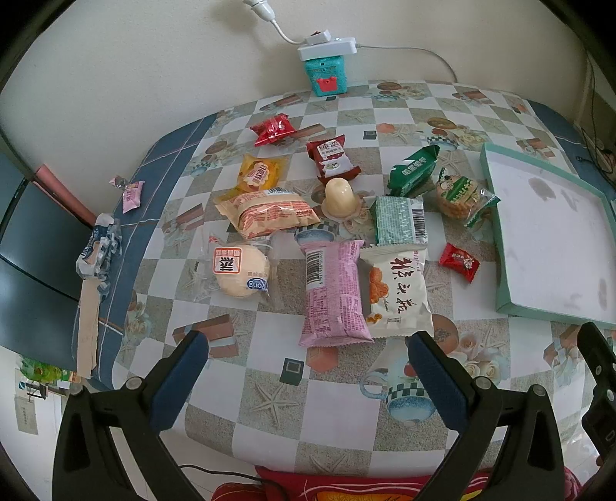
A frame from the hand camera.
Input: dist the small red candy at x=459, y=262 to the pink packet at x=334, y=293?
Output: 5.0 inches
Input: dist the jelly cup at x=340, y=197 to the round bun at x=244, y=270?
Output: 4.9 inches
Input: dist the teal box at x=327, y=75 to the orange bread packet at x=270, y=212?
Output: 14.0 inches
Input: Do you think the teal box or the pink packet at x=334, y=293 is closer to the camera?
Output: The pink packet is closest.
